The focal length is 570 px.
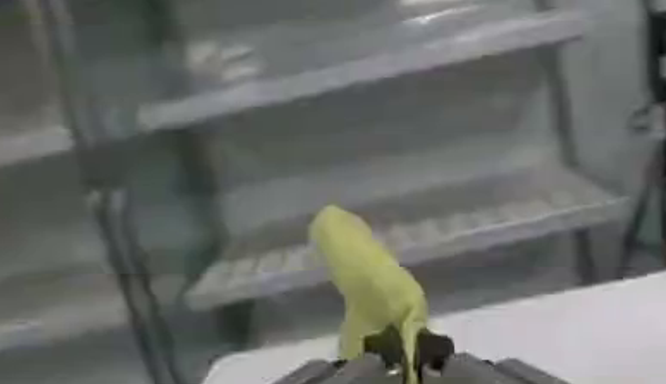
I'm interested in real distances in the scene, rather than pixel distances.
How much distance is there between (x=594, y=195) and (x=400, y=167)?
0.50 meters

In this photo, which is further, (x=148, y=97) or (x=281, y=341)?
(x=281, y=341)

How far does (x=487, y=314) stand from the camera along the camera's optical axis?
25.28 inches

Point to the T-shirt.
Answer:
[370,286]

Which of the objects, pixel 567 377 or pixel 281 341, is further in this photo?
pixel 281 341

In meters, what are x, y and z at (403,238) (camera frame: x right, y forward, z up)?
(0.149, 1.178, -0.097)

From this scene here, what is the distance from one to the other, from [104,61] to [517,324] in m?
0.86

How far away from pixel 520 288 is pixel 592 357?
1.01m

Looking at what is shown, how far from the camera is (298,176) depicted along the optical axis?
58.25 inches

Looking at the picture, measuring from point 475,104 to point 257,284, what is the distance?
2.339ft

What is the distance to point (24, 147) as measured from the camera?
1.11 meters

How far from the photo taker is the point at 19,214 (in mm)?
1478

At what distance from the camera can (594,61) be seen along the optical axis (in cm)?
129.1

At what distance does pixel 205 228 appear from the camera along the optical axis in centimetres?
145.4

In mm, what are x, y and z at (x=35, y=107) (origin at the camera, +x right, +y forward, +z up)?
(-720, 1433, 204)

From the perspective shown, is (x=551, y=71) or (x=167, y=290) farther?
(x=551, y=71)

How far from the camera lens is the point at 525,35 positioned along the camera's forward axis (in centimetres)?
105.2

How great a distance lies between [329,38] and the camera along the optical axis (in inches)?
56.71
